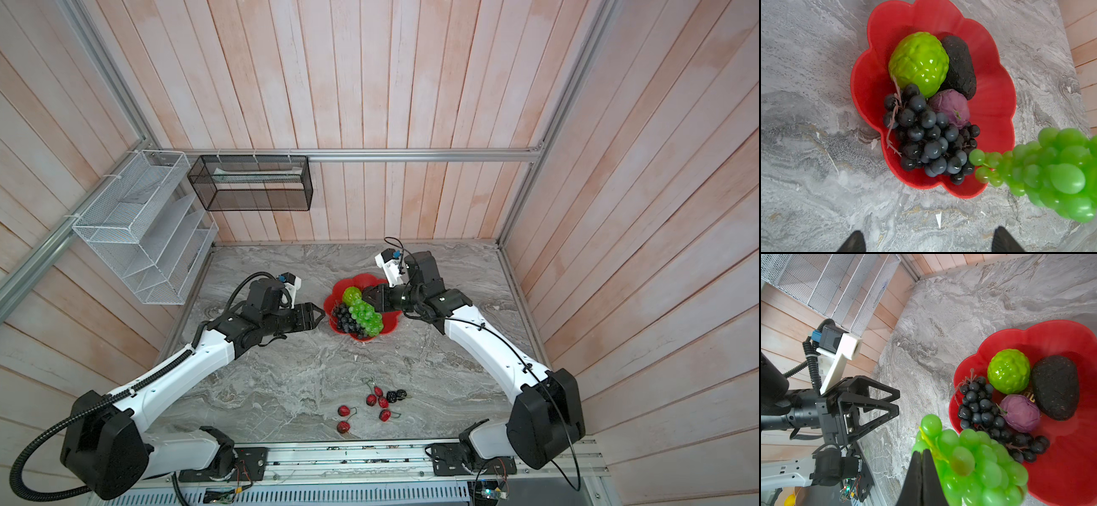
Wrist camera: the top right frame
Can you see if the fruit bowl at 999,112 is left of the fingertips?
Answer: Nope
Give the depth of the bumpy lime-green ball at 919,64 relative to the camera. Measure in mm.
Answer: ~223mm
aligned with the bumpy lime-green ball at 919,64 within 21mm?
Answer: Nope
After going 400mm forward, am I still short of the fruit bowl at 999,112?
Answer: Nope
